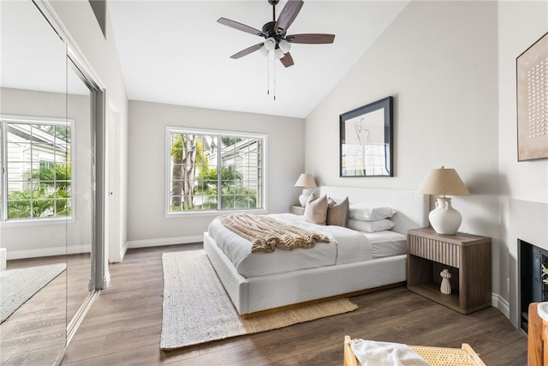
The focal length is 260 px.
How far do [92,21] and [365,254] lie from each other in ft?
11.0

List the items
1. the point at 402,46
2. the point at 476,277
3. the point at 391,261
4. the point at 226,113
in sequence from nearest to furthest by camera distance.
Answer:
the point at 476,277, the point at 391,261, the point at 402,46, the point at 226,113

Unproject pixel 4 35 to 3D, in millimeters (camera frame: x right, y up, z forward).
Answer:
(-1303, 713, 1243)

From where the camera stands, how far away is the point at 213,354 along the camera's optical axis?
170 cm

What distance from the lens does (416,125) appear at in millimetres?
3043

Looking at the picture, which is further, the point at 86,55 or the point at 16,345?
the point at 86,55

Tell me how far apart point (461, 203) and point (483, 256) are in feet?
1.79

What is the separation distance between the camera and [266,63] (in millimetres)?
3744

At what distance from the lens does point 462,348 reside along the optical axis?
129 centimetres

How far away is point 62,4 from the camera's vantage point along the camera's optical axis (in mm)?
1637

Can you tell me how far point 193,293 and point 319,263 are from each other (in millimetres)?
1279

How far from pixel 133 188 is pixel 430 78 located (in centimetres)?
455

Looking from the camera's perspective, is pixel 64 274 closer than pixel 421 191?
Yes

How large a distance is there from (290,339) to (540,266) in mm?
1869

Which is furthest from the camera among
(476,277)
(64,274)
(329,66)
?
(329,66)

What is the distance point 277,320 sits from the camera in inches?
82.5

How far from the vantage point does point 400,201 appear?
3148 millimetres

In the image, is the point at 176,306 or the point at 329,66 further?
the point at 329,66

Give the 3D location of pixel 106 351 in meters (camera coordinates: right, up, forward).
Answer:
(-1.12, -1.12, 1.71)

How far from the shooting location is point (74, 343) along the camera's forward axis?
1798 millimetres

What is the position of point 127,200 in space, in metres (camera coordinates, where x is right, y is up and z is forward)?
(-2.43, -0.28, 4.24)

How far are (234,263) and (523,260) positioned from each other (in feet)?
7.58

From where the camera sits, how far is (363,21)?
10.6ft
